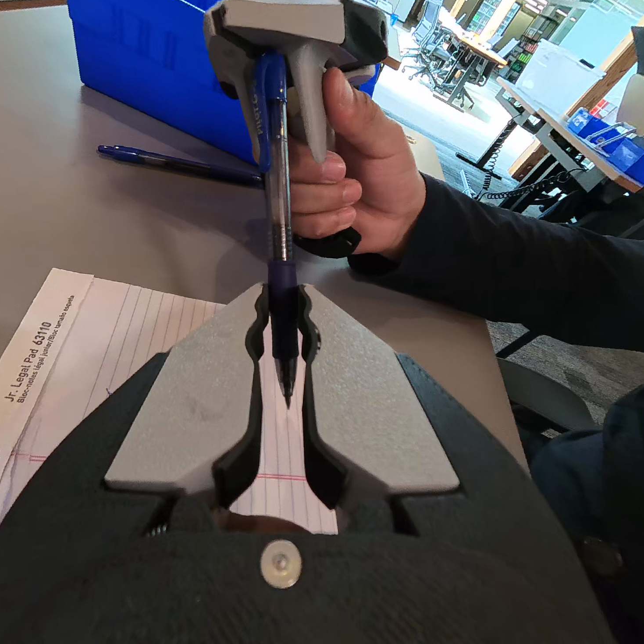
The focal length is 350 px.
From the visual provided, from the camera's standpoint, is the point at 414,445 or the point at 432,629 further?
the point at 414,445

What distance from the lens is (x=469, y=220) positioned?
30.8 centimetres

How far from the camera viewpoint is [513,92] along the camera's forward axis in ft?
9.683

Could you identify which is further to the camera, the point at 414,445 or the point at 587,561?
the point at 587,561

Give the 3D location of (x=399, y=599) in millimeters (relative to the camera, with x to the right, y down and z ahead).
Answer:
(10, 36, 48)

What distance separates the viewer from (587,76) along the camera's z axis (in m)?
2.947

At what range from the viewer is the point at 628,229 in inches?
72.62

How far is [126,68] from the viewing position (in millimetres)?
303

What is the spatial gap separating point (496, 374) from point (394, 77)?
597.4 centimetres

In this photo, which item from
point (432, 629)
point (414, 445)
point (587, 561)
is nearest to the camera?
point (432, 629)

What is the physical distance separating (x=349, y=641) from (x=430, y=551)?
1.7cm

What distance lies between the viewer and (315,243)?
24.2cm

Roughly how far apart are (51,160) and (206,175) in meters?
0.117

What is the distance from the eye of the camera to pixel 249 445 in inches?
2.78

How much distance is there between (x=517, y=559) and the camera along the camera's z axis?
0.058 m

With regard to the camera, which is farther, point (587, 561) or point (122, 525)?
point (587, 561)

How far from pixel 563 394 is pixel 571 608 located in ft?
2.240

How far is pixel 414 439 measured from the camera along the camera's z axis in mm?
75

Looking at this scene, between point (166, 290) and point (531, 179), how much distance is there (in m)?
3.434

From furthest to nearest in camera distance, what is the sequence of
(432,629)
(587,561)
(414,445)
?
(587,561) → (414,445) → (432,629)

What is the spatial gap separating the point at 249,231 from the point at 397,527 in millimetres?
259

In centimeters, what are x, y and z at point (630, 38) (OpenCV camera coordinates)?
(261.1, -243.8, 332.4)

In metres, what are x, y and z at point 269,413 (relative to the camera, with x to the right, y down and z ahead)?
(-0.030, 0.050, 0.191)
